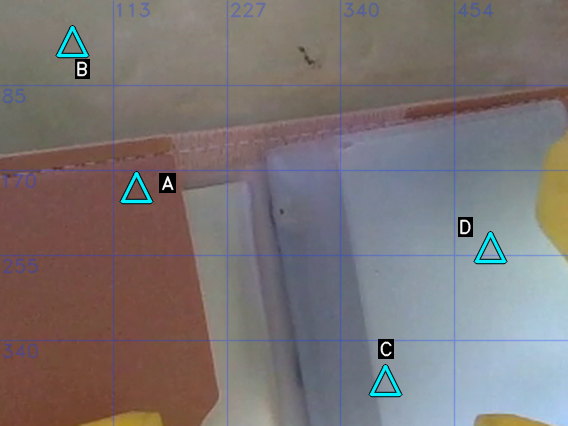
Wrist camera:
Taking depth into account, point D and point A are 6.8 cm apart.
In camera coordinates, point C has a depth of 12.0 cm.
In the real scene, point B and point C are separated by 7.8 cm, point to point.
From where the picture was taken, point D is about 12.7 cm away.
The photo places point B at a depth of 10.4 cm.
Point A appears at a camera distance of 9.9 cm.
